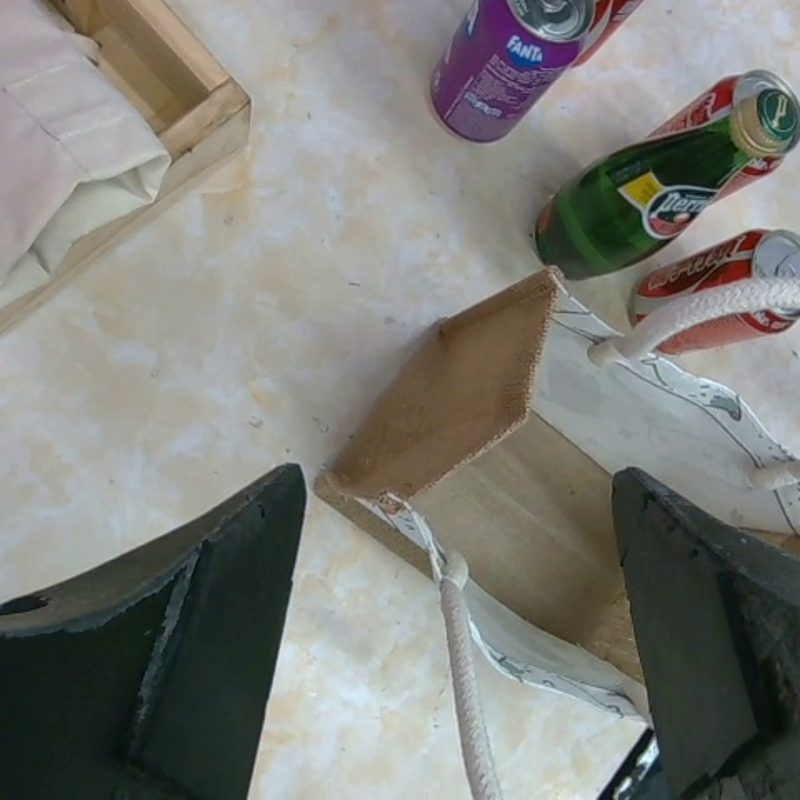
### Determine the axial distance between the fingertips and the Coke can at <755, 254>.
Roughly 22.8cm.

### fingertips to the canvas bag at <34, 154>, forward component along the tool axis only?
Roughly 16.5cm.

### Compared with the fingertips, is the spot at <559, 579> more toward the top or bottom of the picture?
Bottom.

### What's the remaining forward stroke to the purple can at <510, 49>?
Roughly 28.6cm.

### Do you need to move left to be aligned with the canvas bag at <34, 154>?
Yep.

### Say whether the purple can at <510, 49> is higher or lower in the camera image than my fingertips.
Higher.

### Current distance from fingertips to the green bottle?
Roughly 26.5cm.

